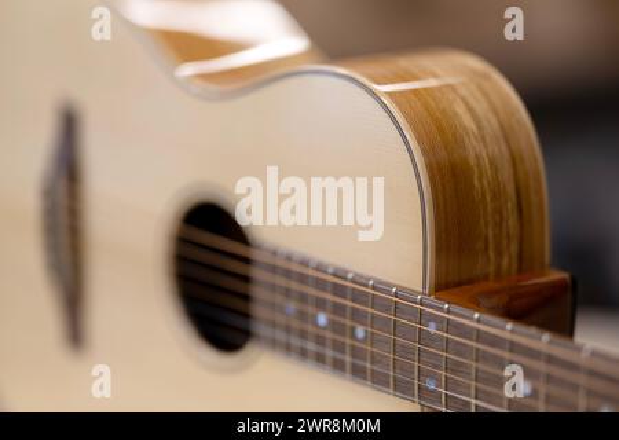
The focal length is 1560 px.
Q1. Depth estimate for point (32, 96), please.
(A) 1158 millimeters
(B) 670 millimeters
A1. (A) 1158 millimeters

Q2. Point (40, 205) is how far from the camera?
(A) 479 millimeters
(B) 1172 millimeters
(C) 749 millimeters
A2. (B) 1172 millimeters

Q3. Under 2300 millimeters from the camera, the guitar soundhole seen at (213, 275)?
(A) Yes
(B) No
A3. (A) Yes

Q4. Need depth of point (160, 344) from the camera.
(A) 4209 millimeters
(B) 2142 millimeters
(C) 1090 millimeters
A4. (C) 1090 millimeters

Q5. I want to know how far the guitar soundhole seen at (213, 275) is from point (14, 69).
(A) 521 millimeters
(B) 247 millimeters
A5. (B) 247 millimeters

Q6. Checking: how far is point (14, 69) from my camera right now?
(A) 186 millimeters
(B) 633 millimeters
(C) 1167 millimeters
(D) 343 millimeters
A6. (C) 1167 millimeters

